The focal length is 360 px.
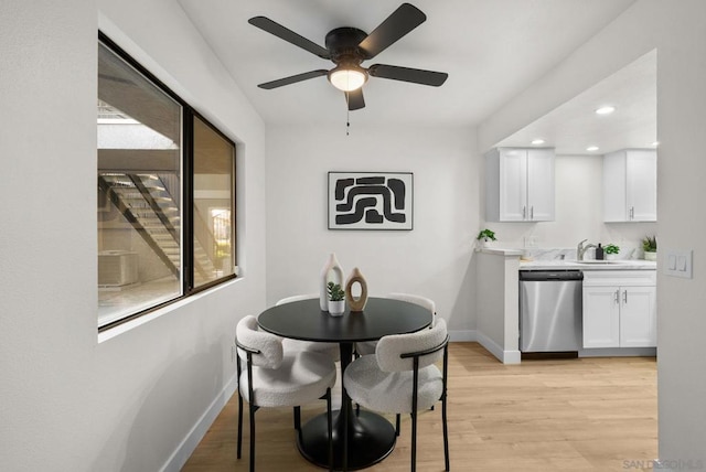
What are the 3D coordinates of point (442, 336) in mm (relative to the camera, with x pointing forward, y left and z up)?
(1852, -468, -525)

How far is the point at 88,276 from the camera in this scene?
1303 mm

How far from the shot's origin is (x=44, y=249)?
110 centimetres

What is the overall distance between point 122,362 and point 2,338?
1.92 ft

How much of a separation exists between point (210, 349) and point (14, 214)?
1.66 metres

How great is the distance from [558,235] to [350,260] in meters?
2.55

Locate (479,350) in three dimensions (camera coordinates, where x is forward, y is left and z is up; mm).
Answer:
(3932, -1395, -1261)

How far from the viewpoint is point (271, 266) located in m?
4.15

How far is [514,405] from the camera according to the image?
2.67 meters

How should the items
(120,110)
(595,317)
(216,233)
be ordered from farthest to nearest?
(595,317) > (216,233) > (120,110)

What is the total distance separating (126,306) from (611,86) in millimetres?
3134

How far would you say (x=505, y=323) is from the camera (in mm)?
3549

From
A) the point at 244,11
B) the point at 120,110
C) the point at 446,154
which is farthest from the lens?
the point at 446,154

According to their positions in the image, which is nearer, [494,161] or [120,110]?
[120,110]

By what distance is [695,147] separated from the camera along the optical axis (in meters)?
1.63

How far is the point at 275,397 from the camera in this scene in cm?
178

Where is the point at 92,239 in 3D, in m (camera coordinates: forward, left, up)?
(1.32, 0.97, -0.01)

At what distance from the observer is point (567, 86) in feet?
8.38

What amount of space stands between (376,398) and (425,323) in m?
0.50

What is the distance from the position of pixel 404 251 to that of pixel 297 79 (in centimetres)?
248

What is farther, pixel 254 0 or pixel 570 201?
pixel 570 201

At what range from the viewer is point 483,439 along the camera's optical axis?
2234mm
